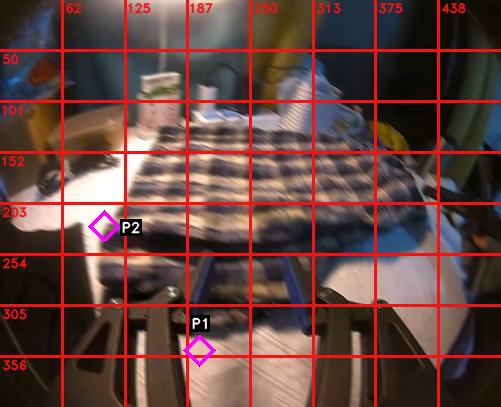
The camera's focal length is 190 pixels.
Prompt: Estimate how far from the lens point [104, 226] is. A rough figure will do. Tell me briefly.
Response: Looks like 17 cm.

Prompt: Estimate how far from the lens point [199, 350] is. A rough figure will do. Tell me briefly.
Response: Its depth is about 12 cm.

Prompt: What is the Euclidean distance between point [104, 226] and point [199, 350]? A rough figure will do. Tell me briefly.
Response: Best guess: 16 cm.

